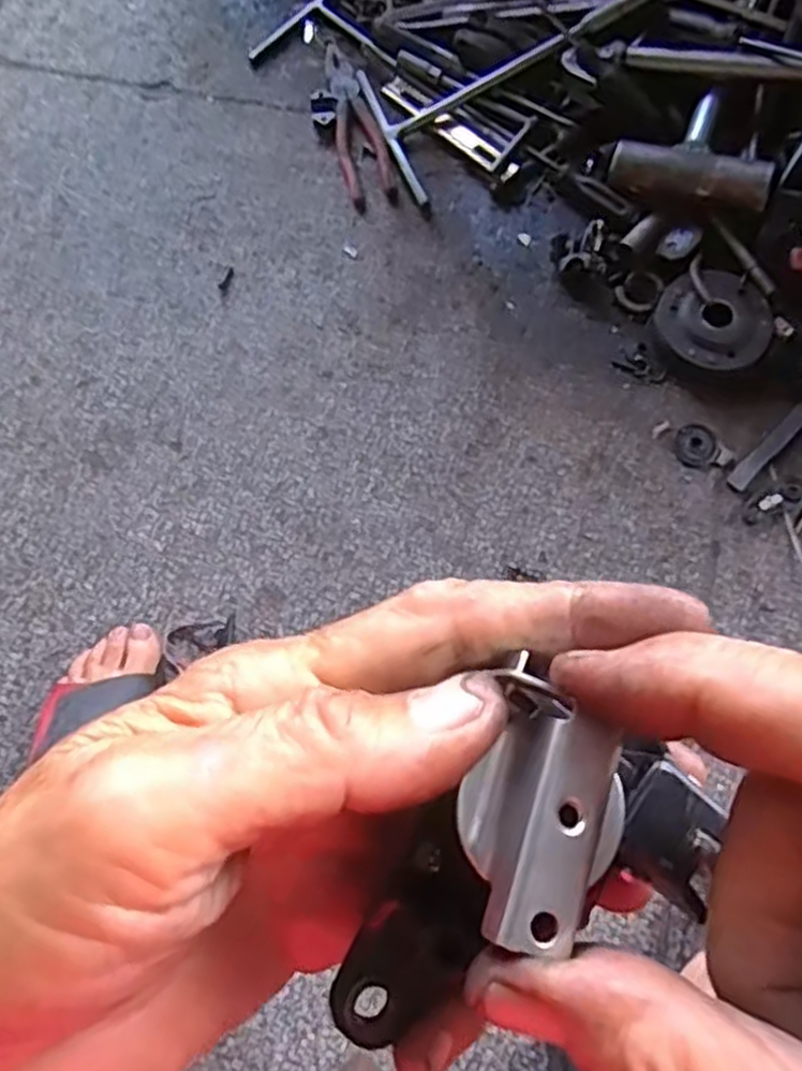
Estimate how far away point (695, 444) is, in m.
0.724
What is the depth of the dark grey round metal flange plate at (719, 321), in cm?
74.0
